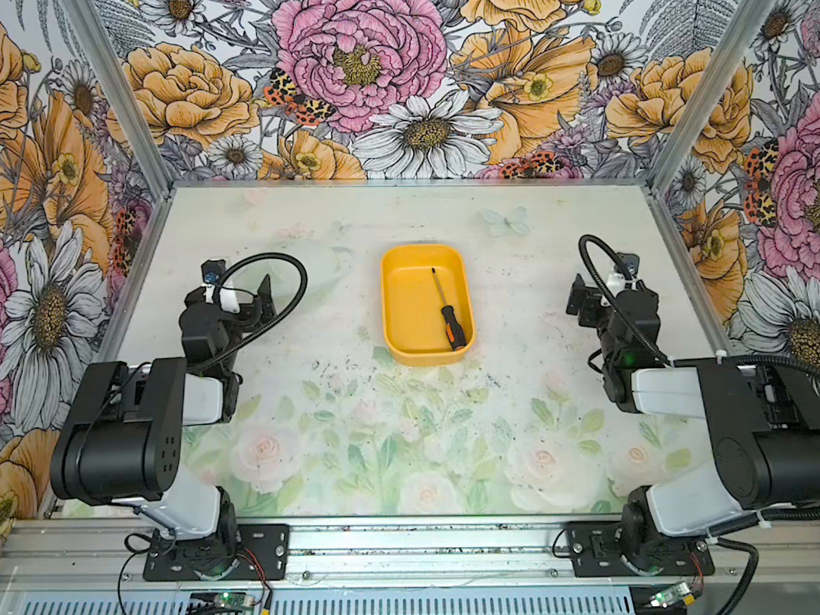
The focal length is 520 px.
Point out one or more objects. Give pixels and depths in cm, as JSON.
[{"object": "orange black screwdriver", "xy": [457, 341], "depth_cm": 94.9}, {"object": "aluminium front rail", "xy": [320, 552], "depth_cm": 76.6}, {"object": "yellow plastic bin", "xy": [414, 327], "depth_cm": 98.4}]
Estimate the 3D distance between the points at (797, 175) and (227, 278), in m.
0.938
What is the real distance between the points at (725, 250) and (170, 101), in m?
1.188
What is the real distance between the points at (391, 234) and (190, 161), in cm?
51.6
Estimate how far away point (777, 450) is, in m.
0.458
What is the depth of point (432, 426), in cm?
87.3
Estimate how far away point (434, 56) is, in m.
1.027
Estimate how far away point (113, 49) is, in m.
1.004
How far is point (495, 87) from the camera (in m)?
1.082
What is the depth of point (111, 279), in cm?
105.8
